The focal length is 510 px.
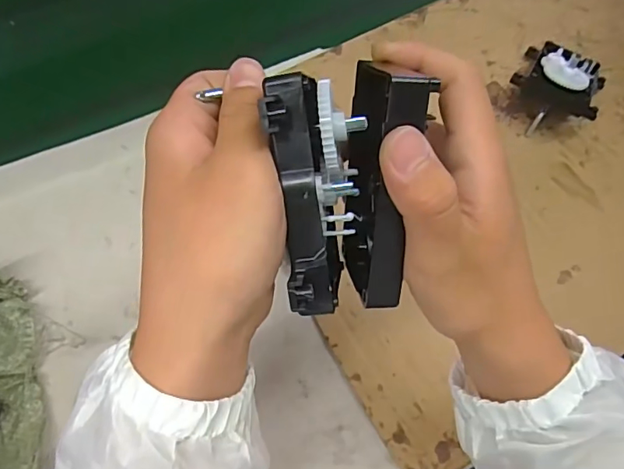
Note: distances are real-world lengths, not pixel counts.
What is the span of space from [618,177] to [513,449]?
355 millimetres

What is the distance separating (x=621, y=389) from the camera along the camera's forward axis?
255 millimetres

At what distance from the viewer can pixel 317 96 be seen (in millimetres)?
215

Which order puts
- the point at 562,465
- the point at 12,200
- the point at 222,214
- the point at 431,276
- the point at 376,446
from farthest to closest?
the point at 12,200, the point at 376,446, the point at 562,465, the point at 431,276, the point at 222,214

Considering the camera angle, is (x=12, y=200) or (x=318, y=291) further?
(x=12, y=200)

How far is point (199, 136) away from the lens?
0.214 metres

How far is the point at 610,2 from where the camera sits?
603 millimetres

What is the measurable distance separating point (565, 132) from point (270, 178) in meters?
0.427

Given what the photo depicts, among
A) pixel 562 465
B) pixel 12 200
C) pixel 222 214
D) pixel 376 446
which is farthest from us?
pixel 12 200

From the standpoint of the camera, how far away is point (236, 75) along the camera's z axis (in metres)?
0.225

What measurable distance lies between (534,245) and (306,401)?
0.810ft

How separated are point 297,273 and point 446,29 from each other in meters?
0.455

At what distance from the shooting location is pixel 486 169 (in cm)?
22.0

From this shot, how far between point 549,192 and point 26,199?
1.533ft

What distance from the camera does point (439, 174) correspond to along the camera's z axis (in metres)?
0.191

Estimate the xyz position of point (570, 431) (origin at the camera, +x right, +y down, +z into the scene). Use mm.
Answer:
(122, 92, 242)

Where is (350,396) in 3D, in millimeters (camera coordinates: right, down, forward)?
(30, 126, 400)

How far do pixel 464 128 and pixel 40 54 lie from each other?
0.490 metres

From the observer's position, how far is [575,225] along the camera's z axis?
0.475 metres

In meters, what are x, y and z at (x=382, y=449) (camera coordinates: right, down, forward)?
(0.053, 0.161, 0.385)

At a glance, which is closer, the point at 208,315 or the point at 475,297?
the point at 208,315

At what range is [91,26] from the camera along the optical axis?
21.58 inches

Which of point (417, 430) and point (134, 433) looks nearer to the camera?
point (134, 433)
